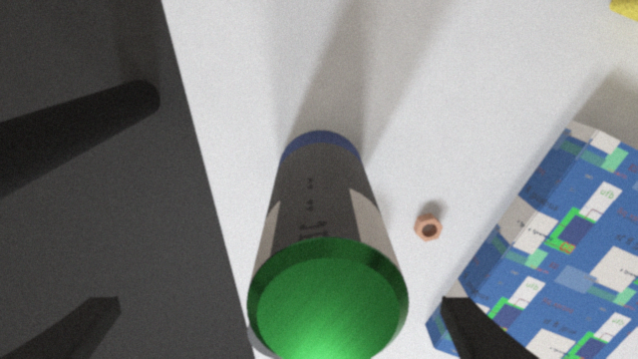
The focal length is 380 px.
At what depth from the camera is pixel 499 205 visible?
0.256 m

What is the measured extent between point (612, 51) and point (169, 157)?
96.4 cm

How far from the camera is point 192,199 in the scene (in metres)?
1.049

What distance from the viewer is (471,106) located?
230 mm

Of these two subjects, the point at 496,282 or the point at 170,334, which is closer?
the point at 496,282

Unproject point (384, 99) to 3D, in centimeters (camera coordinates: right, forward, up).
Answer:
(3.9, 22.7, 4.8)

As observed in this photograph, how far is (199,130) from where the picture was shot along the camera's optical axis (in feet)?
0.763

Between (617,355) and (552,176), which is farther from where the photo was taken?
(617,355)

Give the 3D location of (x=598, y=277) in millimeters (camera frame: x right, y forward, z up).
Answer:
(184, 250, -65)

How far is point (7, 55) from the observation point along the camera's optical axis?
898 millimetres

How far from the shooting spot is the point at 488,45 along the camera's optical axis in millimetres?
217

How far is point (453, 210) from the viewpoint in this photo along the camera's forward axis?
0.842ft

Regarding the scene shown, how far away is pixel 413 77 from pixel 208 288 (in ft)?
3.587

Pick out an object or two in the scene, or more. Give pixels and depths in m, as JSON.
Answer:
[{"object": "book", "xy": [561, 253], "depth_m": 0.242}, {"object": "can", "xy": [325, 258], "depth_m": 0.111}, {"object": "nut", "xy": [432, 231], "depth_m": 0.258}]

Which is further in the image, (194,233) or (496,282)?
(194,233)

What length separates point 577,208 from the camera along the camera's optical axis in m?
0.230

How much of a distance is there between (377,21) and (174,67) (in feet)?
2.693

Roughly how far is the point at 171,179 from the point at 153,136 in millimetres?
127
